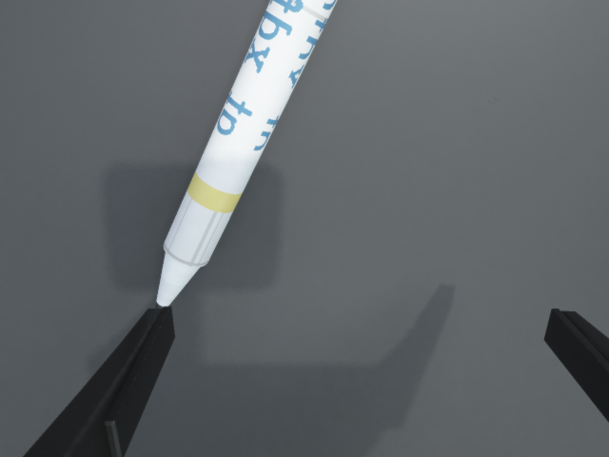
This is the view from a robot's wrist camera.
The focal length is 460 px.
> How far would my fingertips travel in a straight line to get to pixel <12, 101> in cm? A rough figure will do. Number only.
12
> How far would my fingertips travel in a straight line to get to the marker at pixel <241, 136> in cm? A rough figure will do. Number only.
6
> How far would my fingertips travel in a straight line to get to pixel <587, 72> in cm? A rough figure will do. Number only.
10
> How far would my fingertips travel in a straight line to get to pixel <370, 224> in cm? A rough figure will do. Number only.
5
